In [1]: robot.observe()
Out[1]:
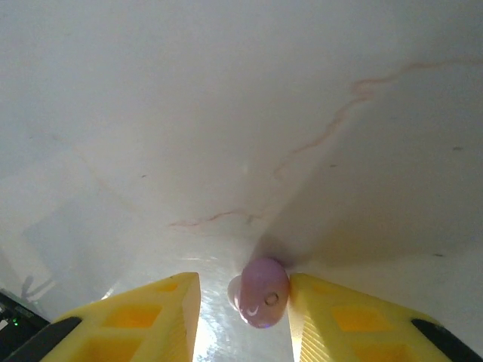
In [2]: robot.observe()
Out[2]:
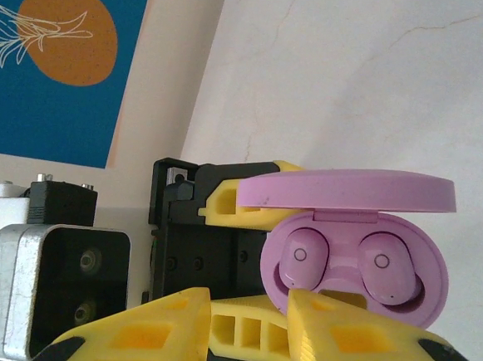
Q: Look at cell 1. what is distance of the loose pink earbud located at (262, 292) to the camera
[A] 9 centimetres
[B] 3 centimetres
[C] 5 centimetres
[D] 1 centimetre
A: A
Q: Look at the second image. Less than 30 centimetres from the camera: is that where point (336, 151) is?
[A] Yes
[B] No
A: B
